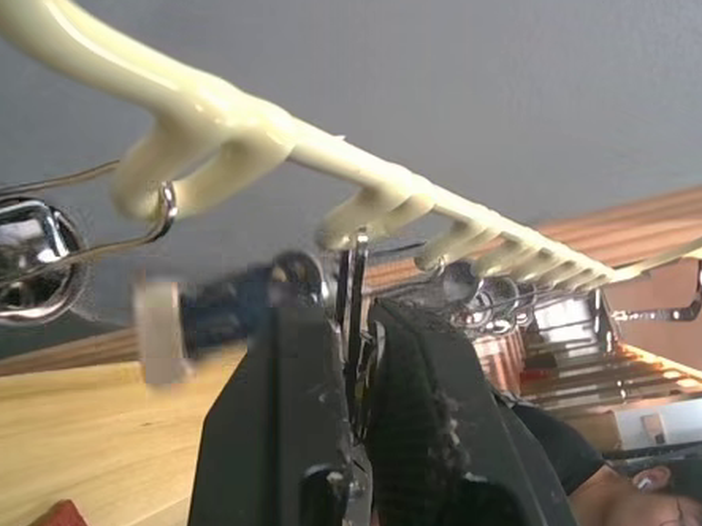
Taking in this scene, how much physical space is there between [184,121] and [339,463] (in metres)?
0.045

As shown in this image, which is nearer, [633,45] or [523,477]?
[523,477]

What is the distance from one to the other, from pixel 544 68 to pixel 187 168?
0.532 m

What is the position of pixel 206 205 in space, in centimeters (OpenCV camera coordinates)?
(-2.2, -0.9, 9.4)

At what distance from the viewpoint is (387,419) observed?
8.0cm

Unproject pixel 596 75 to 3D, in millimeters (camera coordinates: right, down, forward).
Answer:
(200, -153, 530)

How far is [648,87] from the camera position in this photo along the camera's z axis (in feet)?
1.648

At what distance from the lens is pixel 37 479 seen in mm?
324

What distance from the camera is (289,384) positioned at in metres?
0.070

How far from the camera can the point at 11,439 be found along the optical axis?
0.319 meters

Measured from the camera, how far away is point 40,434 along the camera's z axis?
1.102 feet

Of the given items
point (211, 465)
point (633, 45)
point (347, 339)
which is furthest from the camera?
point (633, 45)

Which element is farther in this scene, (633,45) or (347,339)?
(633,45)

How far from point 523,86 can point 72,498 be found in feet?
1.586

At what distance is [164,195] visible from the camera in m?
0.090

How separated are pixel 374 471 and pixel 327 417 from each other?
0.018m

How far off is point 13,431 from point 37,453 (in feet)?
0.062

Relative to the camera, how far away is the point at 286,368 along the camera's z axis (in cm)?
7.2

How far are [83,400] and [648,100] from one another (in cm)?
46.6

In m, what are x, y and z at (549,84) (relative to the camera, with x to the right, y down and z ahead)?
(0.170, -0.153, 0.556)

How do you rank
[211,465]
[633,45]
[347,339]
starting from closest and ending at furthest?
[211,465] < [347,339] < [633,45]

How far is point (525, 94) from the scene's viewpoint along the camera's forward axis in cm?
56.8
